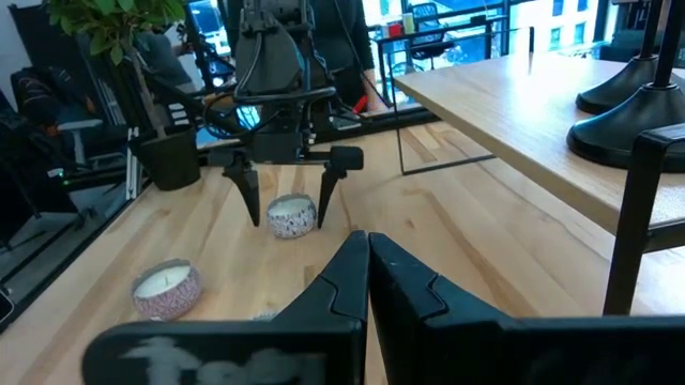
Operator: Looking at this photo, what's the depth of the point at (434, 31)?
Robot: Somewhere near 429.8 centimetres.
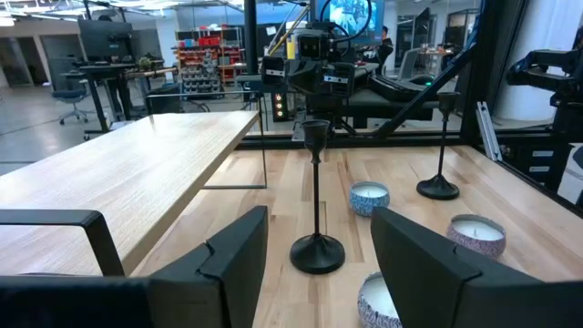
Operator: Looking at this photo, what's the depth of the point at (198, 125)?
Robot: Somewhere near 46.8 centimetres.
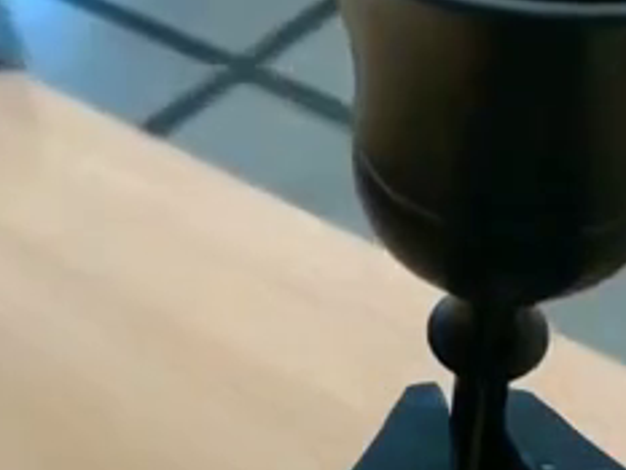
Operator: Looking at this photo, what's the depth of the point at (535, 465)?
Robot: Somewhere near 8.1 centimetres.
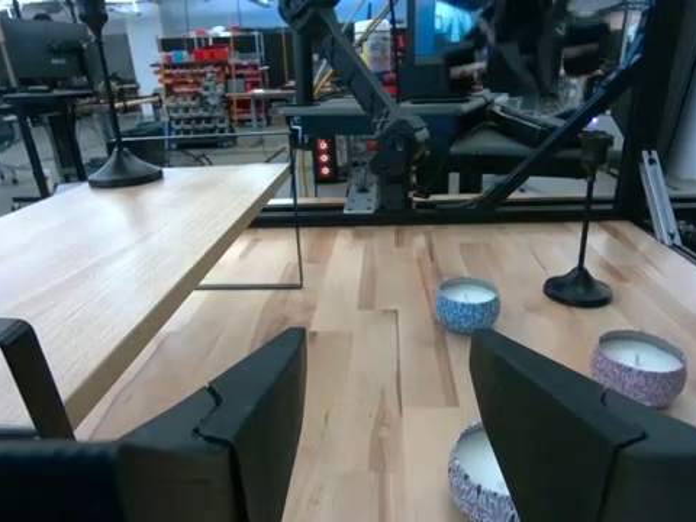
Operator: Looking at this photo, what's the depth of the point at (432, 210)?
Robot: Somewhere near 83.6 centimetres.
